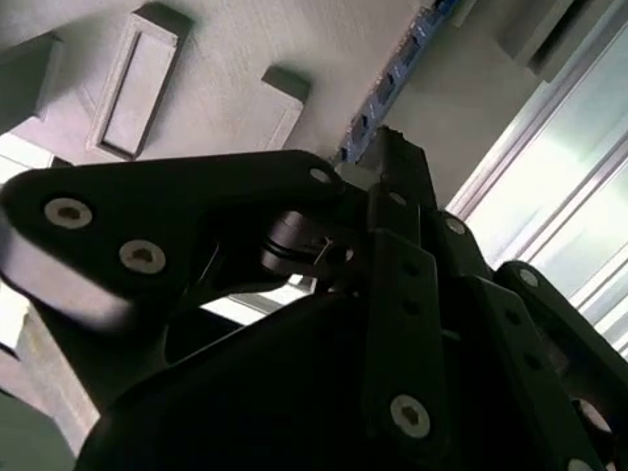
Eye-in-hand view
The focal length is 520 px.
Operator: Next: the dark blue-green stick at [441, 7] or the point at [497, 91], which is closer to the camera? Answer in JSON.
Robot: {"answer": "dark blue-green stick at [441, 7]"}
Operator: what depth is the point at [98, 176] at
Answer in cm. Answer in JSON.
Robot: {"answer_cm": 8.8}
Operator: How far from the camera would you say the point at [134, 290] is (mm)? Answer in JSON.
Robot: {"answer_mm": 73}
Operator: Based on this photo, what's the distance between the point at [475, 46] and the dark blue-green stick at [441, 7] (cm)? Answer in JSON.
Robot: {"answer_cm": 3.3}
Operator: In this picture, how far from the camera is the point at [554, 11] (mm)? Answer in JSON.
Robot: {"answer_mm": 147}
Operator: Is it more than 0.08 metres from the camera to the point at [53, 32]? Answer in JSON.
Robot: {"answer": true}
